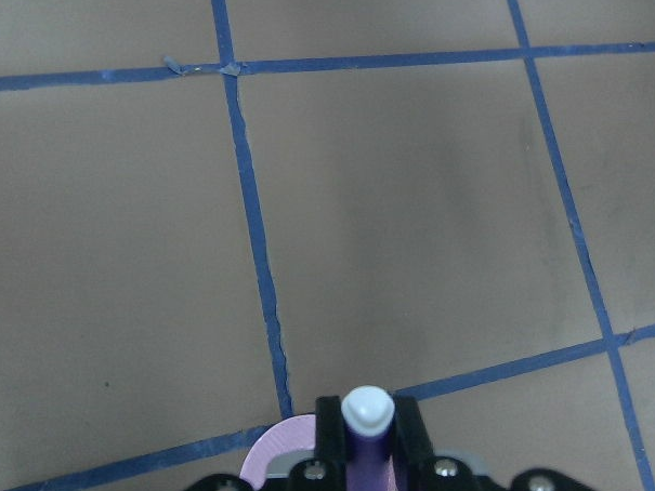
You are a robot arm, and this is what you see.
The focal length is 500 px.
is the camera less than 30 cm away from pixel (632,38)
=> no
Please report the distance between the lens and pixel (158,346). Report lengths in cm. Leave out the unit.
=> 29.7
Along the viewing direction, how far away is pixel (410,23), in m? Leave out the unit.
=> 0.388
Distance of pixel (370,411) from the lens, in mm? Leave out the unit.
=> 143
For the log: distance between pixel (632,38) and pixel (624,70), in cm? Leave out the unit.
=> 3.7
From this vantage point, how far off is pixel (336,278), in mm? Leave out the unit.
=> 333
